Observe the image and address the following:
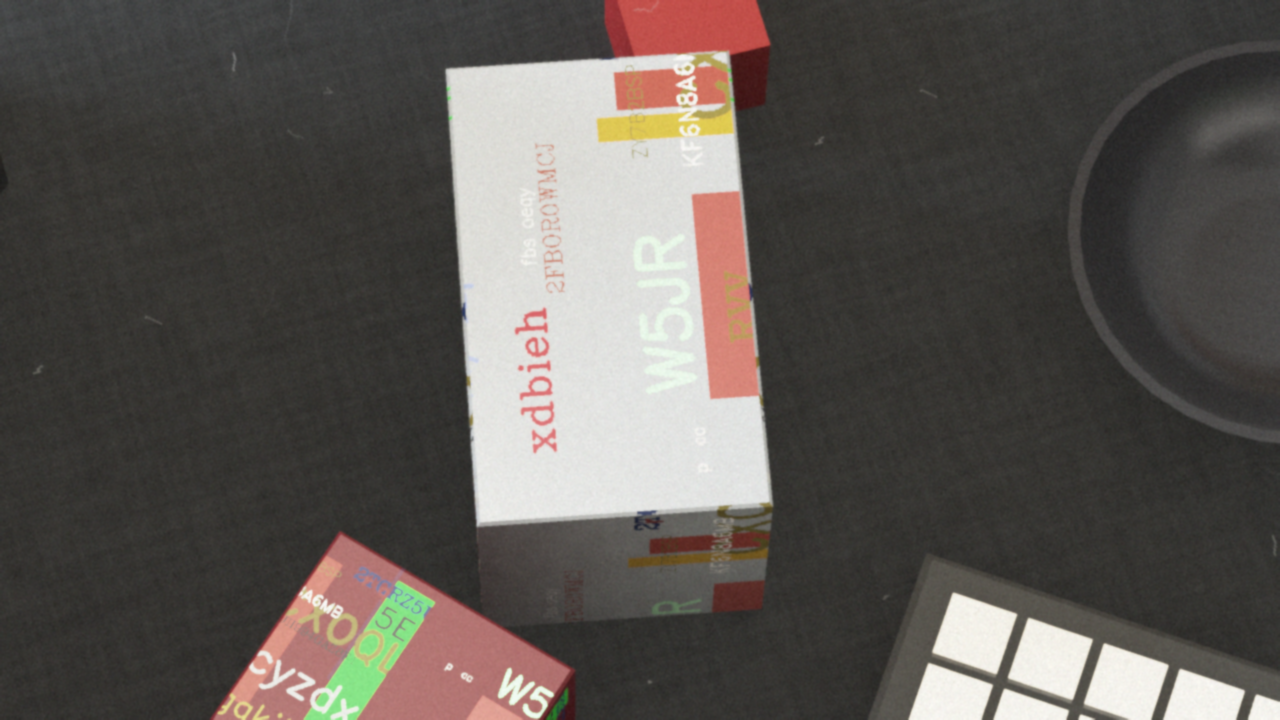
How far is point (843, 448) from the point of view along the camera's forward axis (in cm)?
110.3

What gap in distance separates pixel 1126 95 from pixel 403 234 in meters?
0.189

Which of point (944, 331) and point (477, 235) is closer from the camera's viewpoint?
point (477, 235)

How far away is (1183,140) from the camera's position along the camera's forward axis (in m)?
1.123

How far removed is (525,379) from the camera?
1.032 metres

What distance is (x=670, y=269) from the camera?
104.3 cm

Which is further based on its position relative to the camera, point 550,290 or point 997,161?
point 997,161

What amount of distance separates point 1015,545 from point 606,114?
5.84 inches

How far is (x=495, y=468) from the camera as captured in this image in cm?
102.3

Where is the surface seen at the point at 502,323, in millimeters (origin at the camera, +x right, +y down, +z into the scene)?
(-32, -9, 1037)

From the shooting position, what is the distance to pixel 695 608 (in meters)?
1.081

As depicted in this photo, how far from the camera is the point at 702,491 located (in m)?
1.021

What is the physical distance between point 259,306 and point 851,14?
0.171 metres

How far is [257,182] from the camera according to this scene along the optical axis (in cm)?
112.9

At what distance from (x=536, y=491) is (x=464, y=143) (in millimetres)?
90

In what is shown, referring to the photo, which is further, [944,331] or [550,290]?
[944,331]

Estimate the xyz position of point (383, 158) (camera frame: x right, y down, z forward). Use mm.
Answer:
(-65, -51, 1132)
